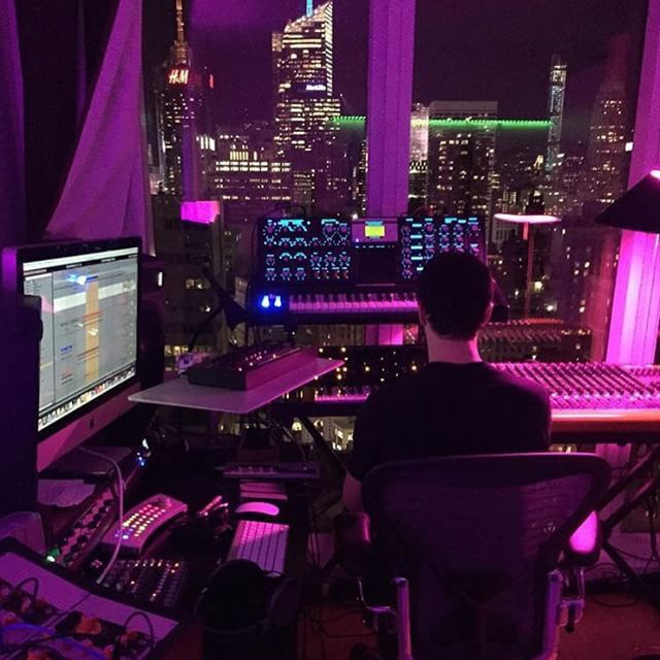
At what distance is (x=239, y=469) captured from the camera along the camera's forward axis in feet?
6.36

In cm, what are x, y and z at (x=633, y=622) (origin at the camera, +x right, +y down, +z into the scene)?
(125, 120, 281)

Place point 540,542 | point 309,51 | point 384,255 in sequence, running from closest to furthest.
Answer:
1. point 540,542
2. point 384,255
3. point 309,51

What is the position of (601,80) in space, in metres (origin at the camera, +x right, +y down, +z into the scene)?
(1.22, -1.12, 3.07)

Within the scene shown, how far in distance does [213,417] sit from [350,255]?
0.77 meters

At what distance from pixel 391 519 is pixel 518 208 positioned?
1.95 meters

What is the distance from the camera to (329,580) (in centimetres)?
292

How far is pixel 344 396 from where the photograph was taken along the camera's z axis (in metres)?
2.29

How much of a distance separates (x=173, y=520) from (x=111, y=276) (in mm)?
608

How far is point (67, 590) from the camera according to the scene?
1.02 m

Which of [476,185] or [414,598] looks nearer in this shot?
[414,598]

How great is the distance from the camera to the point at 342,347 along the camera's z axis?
251cm

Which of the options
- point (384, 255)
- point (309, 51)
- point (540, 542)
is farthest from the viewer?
point (309, 51)

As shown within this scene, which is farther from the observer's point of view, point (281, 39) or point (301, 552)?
point (281, 39)

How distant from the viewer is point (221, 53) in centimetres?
290

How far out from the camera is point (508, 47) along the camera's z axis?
2.96 meters

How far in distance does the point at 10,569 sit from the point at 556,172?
2.73 meters

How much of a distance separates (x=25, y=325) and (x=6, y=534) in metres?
0.35

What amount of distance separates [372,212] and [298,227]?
1.85 ft

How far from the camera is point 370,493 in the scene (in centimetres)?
136

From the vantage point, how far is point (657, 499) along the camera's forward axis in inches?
131

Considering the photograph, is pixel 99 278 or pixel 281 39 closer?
pixel 99 278

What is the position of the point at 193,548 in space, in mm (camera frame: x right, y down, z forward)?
(-307, 489, 1533)
